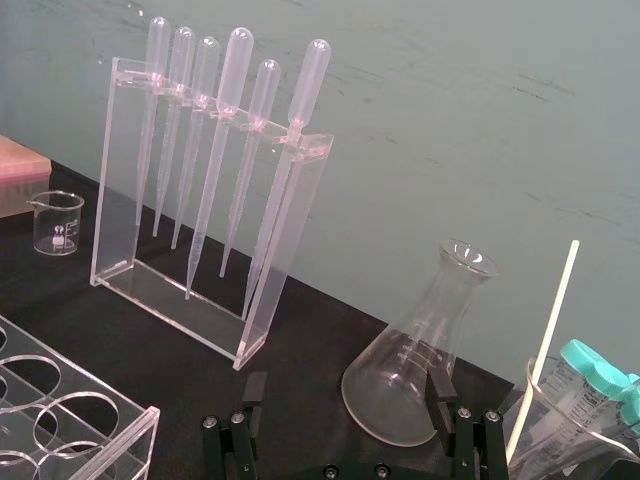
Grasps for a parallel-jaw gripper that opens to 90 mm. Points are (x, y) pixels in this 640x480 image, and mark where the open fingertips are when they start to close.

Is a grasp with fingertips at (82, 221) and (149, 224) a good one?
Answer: No

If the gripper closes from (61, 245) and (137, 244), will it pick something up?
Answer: No

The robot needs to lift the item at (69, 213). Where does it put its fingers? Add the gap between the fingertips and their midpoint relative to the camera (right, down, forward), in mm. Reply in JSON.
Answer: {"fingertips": [[14, 227], [94, 229]], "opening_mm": 62, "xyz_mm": [-249, -17, 364]}

